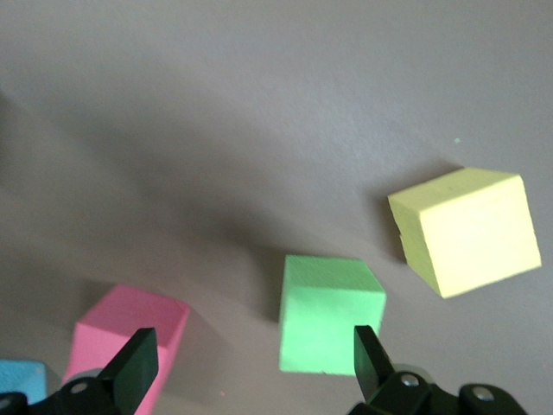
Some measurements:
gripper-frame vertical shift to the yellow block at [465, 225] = 0.05 m up
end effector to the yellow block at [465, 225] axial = 0.03 m
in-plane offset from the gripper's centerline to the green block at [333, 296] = 0.04 m right, 0.00 m up
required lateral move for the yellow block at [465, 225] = right
